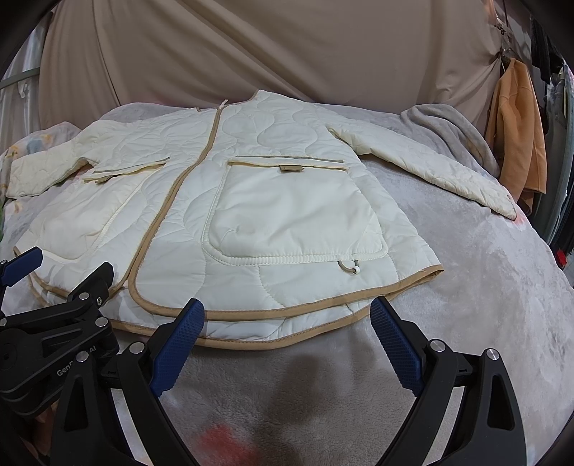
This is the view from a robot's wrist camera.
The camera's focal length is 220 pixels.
the point at [372, 387]/the point at [432, 76] closer to camera ... The point at [372, 387]
nearer item, the point at [351, 124] vs the point at [332, 264] ... The point at [332, 264]
measured depth of the point at [428, 81] ... 438 mm
the point at [260, 364] depth estimate ... 135 mm
the point at [431, 245] camera depth ... 213 mm
